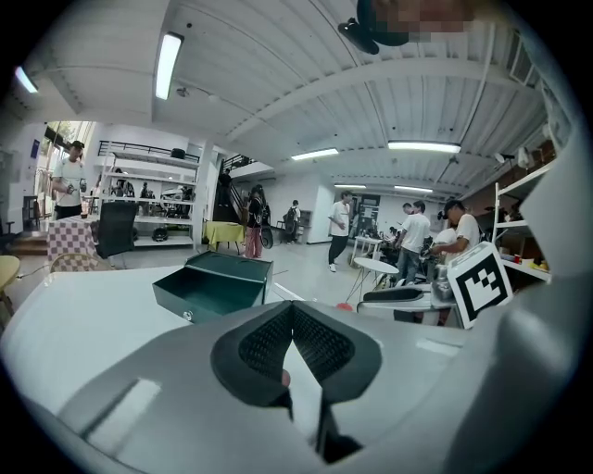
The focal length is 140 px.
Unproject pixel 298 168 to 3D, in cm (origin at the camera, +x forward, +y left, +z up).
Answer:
(482.1, -13.3, 244.6)

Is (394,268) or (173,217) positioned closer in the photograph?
(394,268)

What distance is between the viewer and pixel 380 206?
209.90 inches

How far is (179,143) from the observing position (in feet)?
16.954

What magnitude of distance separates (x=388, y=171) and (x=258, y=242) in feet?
14.367

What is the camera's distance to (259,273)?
39.1cm

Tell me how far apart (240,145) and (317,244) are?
4291 mm

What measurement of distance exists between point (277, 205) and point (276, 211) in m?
0.242

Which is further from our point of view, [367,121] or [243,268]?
[367,121]

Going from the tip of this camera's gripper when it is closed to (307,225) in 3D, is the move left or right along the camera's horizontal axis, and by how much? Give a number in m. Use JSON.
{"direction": "right", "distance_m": 0.436}

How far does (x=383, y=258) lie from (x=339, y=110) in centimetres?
411.2

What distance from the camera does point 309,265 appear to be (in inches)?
122.70

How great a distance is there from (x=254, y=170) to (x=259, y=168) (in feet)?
1.055

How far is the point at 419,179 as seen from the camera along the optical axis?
3544 mm

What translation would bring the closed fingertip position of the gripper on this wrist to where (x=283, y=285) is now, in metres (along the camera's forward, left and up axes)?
(1.936, 0.191, -0.706)

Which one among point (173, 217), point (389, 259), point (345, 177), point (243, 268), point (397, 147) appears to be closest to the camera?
point (243, 268)

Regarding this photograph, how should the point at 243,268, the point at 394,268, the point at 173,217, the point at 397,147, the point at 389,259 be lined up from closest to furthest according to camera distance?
the point at 243,268
the point at 394,268
the point at 397,147
the point at 173,217
the point at 389,259

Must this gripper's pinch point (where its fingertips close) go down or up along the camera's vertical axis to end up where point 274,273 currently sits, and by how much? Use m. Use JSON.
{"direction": "down", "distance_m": 0.620}

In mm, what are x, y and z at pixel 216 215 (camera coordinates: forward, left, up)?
(5459, 3348, 871)

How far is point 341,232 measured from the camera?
293.8cm

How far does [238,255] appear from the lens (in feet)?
9.727

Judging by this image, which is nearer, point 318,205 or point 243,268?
point 243,268

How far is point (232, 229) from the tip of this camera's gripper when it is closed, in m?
2.854

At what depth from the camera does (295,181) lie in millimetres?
5303

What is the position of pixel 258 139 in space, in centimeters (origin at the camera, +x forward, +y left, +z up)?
(309.6, 94.6, 246.7)

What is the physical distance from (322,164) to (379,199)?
2.895 metres

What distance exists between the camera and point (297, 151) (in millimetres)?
3623
